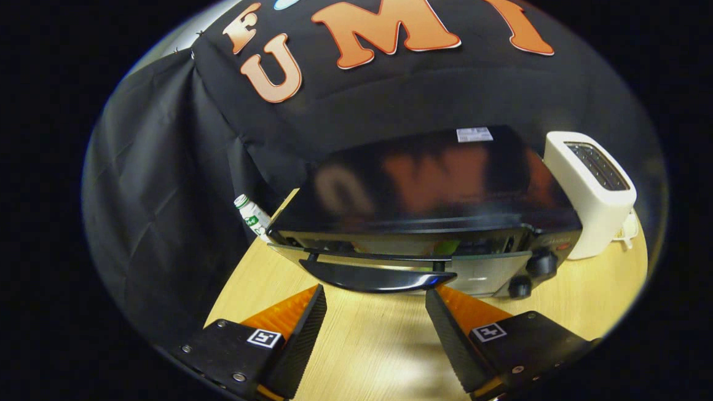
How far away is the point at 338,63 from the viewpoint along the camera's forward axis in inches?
17.89

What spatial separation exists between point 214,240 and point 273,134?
0.605 m

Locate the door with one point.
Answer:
(397, 265)

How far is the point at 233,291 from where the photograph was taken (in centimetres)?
43.0

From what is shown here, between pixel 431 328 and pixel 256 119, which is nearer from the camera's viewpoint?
pixel 431 328

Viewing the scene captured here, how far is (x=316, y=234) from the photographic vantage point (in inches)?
7.38

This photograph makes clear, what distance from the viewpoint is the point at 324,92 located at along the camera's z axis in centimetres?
56.1

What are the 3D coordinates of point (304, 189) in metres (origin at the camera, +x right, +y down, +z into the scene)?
(-0.071, -0.017, 0.267)

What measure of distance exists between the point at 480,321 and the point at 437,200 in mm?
112

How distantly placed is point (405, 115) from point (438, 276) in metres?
0.552

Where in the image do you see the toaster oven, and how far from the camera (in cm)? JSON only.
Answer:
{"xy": [423, 212], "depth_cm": 15.3}

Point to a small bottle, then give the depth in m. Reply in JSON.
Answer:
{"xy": [252, 214], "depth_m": 0.401}

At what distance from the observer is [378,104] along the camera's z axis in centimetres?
54.1

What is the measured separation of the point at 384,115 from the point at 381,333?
2.038 ft

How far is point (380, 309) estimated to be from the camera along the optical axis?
265mm

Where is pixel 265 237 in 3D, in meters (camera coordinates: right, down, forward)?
(-0.212, 0.096, 0.426)

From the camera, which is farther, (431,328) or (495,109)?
(495,109)

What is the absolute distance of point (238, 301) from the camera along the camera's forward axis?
396 mm

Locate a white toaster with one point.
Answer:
[592, 191]

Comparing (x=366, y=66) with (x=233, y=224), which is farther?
(x=233, y=224)

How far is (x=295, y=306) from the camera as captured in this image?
0.350 ft
